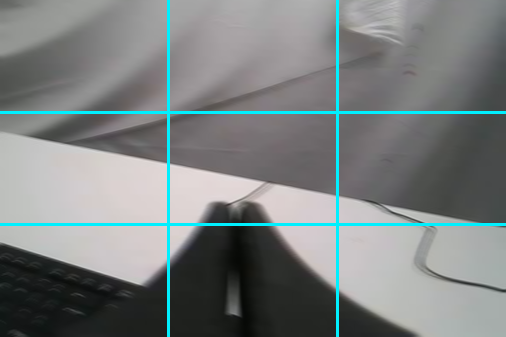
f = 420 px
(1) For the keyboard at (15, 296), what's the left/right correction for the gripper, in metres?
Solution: 0.197 left
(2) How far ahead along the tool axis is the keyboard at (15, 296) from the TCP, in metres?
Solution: 0.222
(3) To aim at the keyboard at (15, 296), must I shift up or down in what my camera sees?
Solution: down
